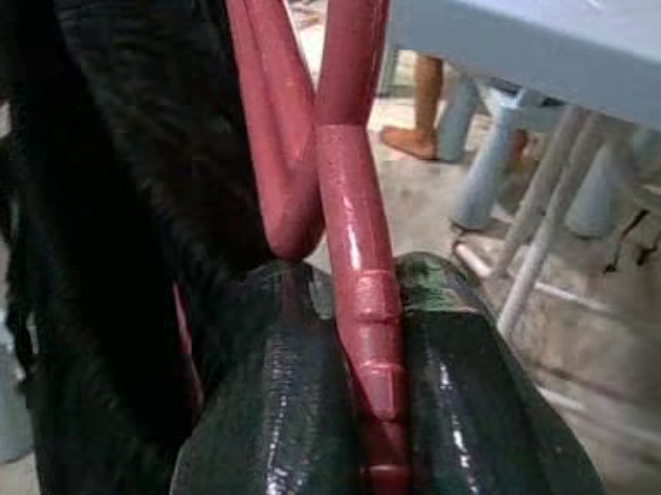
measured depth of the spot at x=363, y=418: 2.6 inches
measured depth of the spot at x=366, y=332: 2.7 inches
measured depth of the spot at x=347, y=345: 2.7 inches
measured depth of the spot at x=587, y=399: 44.3 inches
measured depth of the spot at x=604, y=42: 15.6 inches
